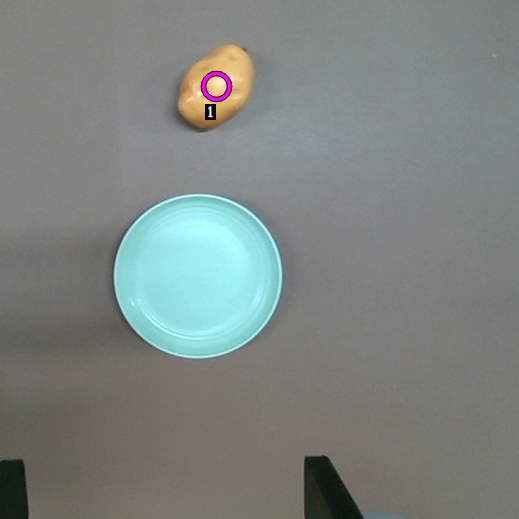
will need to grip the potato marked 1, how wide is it 2.6 in.
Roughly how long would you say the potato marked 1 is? 3.7 in.
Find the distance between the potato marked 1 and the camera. 19.1 in.
